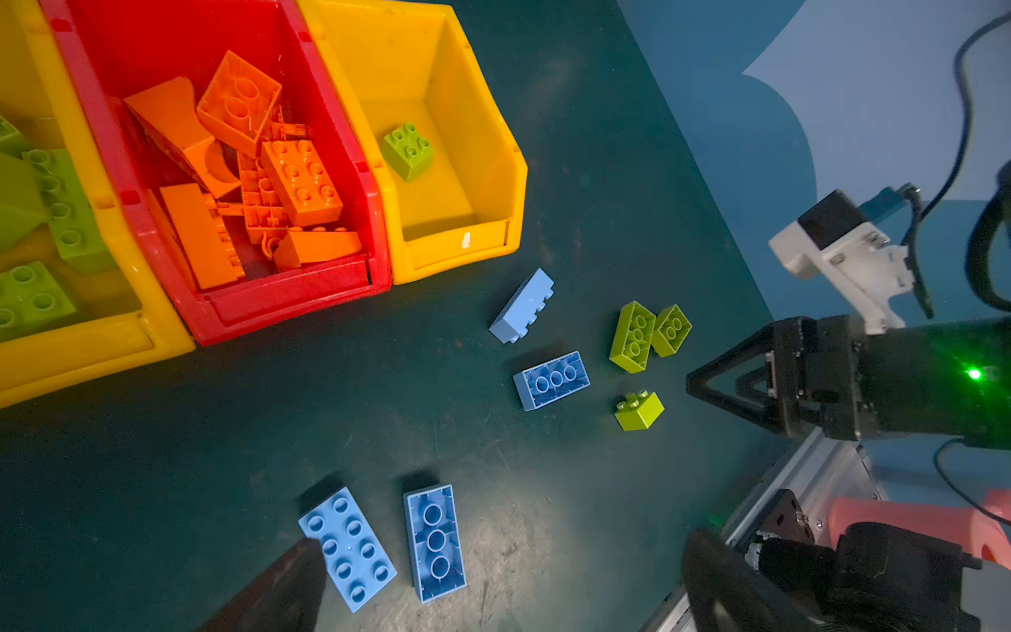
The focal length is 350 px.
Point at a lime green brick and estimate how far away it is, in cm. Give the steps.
Position in the image: (640, 409)
Endpoints: (619, 422), (658, 398)
Size in pixels = √((658 − 619)² + (422 − 398)²) = 46 px
Real size ≈ 4.3 cm
Distance = focal length × real size / size in pixels = 350 × 4.3 / 46 = 32.7 cm
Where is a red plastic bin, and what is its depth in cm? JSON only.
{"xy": [131, 45], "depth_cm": 19.8}
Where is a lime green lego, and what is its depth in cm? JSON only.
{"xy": [408, 152], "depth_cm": 29.1}
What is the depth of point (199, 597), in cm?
20.0
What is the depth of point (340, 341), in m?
0.26
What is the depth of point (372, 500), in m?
0.25
